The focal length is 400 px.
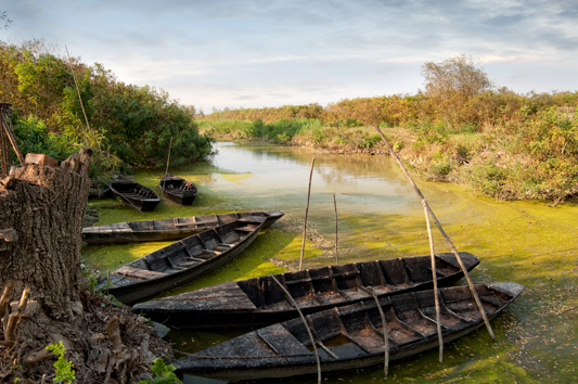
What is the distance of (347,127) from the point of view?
34976mm

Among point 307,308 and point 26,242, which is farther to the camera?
point 307,308

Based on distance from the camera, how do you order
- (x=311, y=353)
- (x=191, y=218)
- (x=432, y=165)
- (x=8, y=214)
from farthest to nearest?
1. (x=432, y=165)
2. (x=191, y=218)
3. (x=311, y=353)
4. (x=8, y=214)

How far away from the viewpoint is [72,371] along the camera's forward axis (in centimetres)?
288

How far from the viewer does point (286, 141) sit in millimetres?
41843

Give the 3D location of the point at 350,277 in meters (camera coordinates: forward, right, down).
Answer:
(7.21, 1.14, 1.57)

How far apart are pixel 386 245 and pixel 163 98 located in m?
17.7

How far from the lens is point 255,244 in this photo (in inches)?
384

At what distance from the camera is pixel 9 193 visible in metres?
2.83

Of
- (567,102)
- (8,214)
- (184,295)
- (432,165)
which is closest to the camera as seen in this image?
(8,214)

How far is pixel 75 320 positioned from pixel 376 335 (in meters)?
4.14

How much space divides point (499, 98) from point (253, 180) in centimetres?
1834

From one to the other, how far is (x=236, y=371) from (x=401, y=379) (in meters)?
2.20

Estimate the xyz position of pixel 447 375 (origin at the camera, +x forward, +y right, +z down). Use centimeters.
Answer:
(513, 210, 244)

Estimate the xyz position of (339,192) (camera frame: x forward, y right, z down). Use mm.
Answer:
(17092, 2181, 57)

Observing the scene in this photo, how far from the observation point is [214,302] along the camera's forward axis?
5603mm

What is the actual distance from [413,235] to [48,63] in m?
16.2

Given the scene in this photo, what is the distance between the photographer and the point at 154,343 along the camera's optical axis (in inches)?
180

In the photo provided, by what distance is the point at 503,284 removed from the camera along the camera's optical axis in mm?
6781

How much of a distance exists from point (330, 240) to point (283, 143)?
106 feet

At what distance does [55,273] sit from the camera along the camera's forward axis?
10.5 feet

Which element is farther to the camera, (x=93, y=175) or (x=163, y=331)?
(x=93, y=175)

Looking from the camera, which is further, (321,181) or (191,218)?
(321,181)
